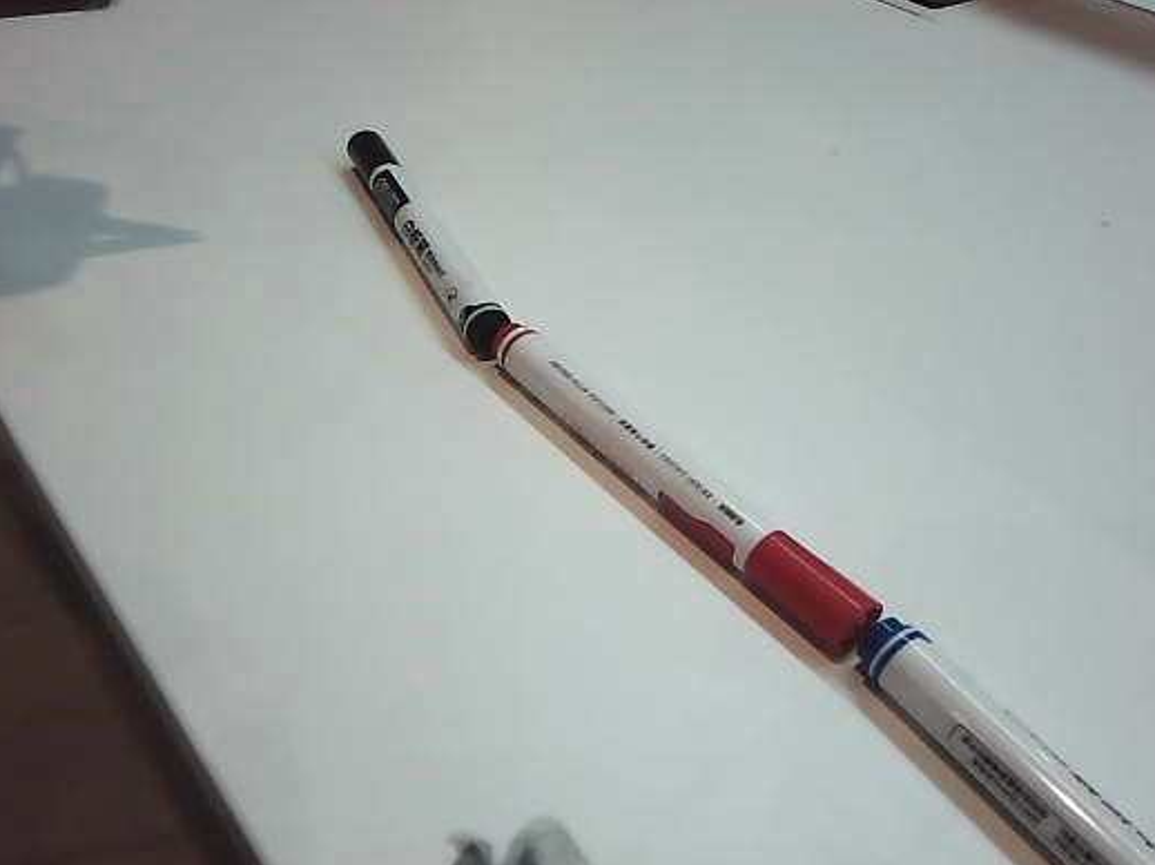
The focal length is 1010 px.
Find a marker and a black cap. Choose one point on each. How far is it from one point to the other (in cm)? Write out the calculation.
Marker: at (1062, 814), depth: about 20.3 cm
Black cap: at (369, 152), depth: about 40.0 cm
Difference in the image plane: about 26.4 cm
Depth difference = 40.0 - 20.3 = 19.7 cm
Straight-line distance = sqrt(difference in the image plane^2 + depth difference^2) = sqrt(26.4^2 + 19.7^2) = 32.9 cm
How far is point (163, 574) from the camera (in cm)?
24.6
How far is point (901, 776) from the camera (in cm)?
21.9
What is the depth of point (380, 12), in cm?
55.9
